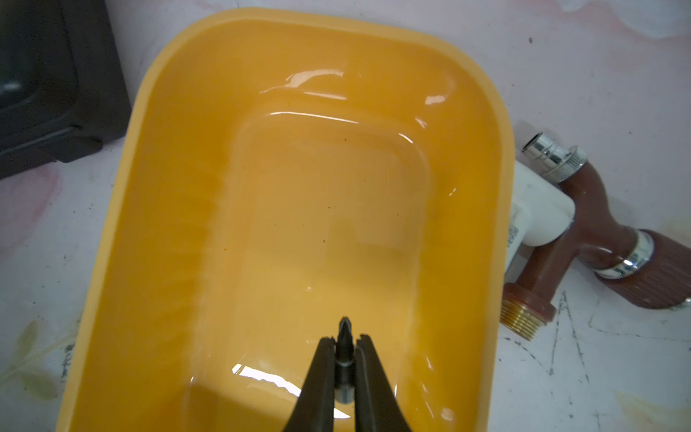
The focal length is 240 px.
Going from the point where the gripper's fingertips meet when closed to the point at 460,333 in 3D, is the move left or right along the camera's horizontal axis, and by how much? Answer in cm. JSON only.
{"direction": "right", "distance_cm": 5.2}

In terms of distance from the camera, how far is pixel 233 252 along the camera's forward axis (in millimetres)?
161

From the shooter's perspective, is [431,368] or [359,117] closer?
[431,368]

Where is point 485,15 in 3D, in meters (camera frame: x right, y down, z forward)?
(0.104, -0.132, 0.176)

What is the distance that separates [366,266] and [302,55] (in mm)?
119

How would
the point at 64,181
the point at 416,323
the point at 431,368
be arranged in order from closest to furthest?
the point at 431,368 → the point at 416,323 → the point at 64,181

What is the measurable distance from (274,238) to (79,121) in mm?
125

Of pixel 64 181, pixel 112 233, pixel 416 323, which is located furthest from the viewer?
pixel 64 181

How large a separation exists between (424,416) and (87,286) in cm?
22.6

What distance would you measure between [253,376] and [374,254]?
0.11 metres

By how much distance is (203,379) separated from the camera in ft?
0.51

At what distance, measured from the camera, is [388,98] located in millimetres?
140

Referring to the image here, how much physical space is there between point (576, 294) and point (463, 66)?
15.9 cm

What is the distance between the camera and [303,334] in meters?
0.16

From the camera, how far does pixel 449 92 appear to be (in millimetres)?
114

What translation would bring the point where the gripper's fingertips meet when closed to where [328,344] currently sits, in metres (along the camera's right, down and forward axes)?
(-0.005, -0.005, -0.007)

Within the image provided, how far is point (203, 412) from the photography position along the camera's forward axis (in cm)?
15.3

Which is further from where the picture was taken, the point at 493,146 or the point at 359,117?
the point at 359,117

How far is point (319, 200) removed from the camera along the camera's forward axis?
163 millimetres

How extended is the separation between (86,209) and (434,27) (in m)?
0.28

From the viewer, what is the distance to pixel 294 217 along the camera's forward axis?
0.533ft

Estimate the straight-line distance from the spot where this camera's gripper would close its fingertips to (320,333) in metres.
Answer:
0.07

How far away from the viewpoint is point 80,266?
0.545 ft

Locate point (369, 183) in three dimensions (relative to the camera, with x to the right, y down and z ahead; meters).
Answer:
(0.018, -0.017, 0.163)

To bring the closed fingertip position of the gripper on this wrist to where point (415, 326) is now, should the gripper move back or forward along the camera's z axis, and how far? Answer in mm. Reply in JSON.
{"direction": "forward", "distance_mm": 56}

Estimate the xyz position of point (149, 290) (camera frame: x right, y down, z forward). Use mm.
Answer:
(-97, 37, 121)

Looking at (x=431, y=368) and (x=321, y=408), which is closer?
(x=321, y=408)
